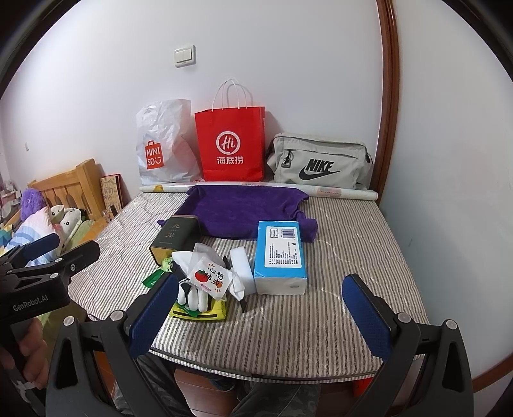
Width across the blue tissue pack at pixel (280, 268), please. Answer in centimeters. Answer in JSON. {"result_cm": 8.8}
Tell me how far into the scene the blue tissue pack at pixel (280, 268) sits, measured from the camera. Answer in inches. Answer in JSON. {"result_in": 12.9}
